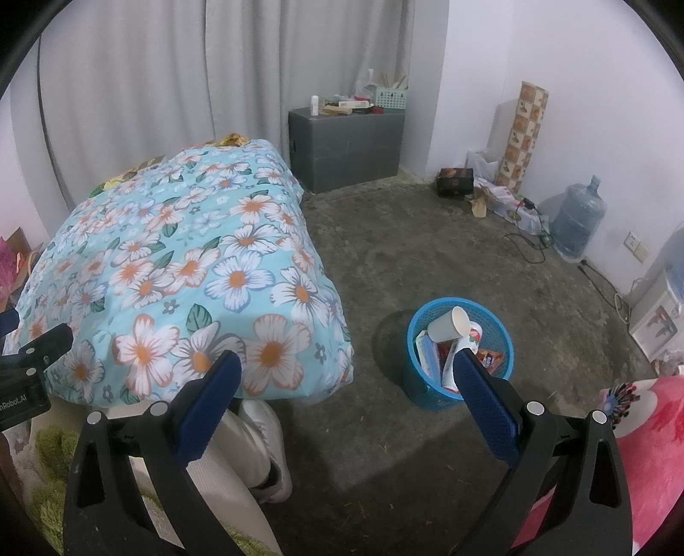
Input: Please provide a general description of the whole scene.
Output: The photo shows a room with a bare, dark floor, pale walls and long grey curtains, with a bed under a floral cover on the left. A round container holding assorted items stands on the floor, while a grey cabinet, a large water bottle and a patterned roll are placed towards the back and right. Black gripper arms with blue pads are visible in the foreground.
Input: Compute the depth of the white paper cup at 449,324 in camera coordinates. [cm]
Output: About 55.5 cm
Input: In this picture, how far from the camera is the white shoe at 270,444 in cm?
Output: About 45.7 cm
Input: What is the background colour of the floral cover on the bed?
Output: The background of the floral cover is light blue.
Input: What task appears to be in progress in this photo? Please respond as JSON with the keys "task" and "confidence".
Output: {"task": "handling or collecting items in a round basket on the floor", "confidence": "low"}
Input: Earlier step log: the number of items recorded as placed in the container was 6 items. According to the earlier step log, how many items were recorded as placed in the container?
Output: The log recorded 6 items as placed in the container.
